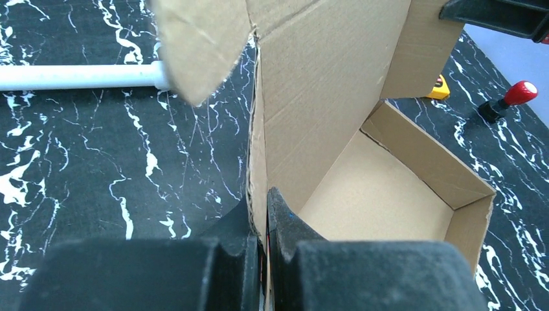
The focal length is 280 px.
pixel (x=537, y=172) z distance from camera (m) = 0.479
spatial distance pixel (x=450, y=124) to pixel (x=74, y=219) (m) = 0.551
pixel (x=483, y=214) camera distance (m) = 0.335
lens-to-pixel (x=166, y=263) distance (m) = 0.033
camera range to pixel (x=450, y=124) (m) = 0.474
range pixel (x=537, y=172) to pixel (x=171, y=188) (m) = 0.598
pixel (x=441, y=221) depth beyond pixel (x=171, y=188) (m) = 0.069
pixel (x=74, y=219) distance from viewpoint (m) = 0.266
